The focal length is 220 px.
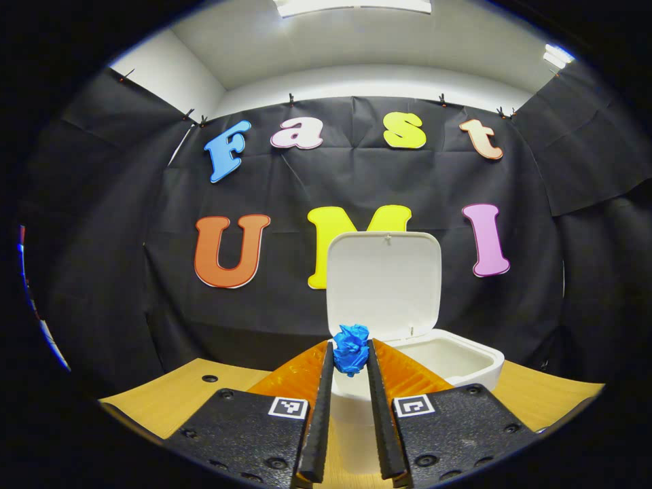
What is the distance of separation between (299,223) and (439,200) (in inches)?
18.69

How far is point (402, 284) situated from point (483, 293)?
48.1 centimetres

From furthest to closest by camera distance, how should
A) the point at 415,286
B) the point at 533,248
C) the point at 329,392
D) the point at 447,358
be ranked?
the point at 533,248
the point at 415,286
the point at 447,358
the point at 329,392

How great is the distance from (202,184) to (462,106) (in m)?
1.292

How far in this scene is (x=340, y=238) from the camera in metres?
0.309

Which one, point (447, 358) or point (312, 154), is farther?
point (312, 154)

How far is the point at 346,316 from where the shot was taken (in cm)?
30.0

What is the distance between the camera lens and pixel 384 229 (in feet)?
2.131

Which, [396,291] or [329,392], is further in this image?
[396,291]

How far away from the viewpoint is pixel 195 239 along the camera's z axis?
693mm

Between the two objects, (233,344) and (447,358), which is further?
(233,344)

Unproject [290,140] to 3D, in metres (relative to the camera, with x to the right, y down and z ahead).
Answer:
(-0.152, -0.466, 0.762)

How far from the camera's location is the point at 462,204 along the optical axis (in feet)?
2.043

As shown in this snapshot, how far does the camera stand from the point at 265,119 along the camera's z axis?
0.793 m

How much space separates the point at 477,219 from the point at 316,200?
550 millimetres

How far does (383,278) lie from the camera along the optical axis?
30.6cm

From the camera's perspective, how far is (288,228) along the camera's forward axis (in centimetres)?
69.1

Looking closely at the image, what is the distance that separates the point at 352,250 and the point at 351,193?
0.439 m

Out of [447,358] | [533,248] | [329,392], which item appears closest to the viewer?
[329,392]

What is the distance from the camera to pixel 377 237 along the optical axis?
309 mm

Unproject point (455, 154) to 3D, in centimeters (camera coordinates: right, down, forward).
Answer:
(49.2, -40.8, 67.1)

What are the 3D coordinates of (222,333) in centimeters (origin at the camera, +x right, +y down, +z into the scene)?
(-35.3, 32.9, 60.7)

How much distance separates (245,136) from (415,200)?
746mm
